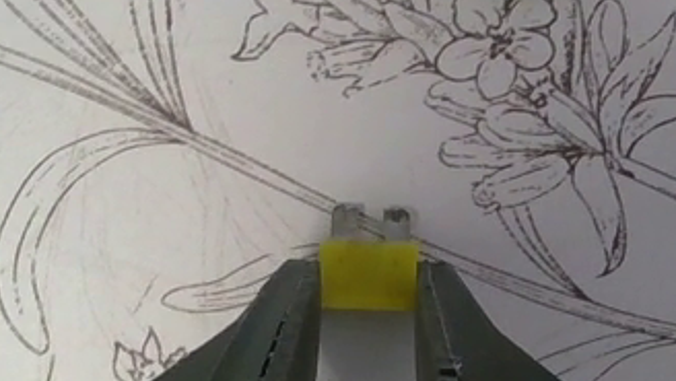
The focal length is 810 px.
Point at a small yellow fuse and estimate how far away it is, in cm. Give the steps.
Pixel: (372, 272)
Endpoints: (320, 257), (419, 257)
Size in the image = 419 - 320 = 99 px
True size ≈ 1.8 cm
Depth = focal length · true size / size in the image = 810 · 1.8 / 99 = 14.7 cm
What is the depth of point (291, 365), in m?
0.096
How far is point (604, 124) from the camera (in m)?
0.153
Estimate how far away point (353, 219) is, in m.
0.153
